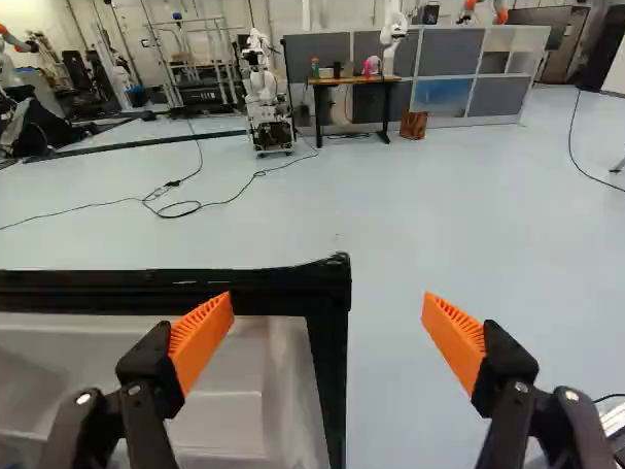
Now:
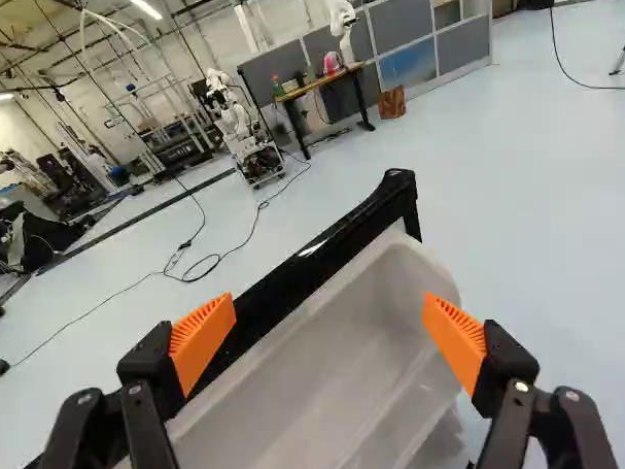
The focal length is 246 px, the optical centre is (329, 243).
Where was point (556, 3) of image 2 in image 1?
[602, 91]
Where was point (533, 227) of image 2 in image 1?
[474, 273]
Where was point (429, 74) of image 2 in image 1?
[458, 112]
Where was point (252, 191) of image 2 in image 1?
[256, 157]
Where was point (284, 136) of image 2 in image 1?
[306, 118]
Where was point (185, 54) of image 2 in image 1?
[243, 3]
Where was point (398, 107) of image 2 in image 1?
[418, 131]
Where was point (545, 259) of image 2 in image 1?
[469, 302]
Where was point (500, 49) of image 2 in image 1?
[531, 113]
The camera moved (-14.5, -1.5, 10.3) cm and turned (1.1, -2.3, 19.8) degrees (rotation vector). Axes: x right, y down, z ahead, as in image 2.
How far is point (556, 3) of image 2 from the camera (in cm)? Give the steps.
Same point in image 1: (602, 91)
Lens distortion: too large to triangulate
Estimated depth ~ 546.0 cm
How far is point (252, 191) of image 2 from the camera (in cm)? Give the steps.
Same point in image 1: (256, 157)
Lens distortion: small
Without the rotation = (256, 157) rotated by (-1.1, 2.3, -19.8) degrees = (243, 191)
Disparity in x = 243 - 252 = -9 px, too small to triangulate
Estimated depth ~ 282.3 cm
